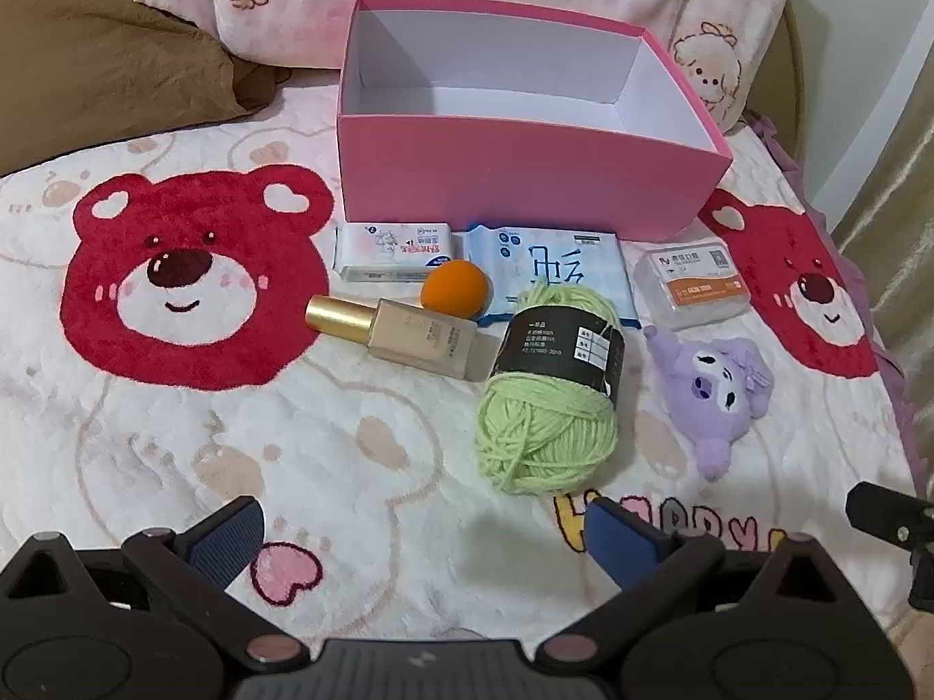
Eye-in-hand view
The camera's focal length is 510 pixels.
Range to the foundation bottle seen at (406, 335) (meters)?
The depth is 0.305 m.
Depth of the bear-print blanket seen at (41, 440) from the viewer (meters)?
About 0.266 m.
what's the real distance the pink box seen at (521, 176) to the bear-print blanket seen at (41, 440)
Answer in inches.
Best guess: 14.5 in.
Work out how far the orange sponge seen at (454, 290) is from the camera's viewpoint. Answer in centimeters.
Approximately 31.5 cm.
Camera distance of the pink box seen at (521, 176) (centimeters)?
Looks like 31.7 cm.
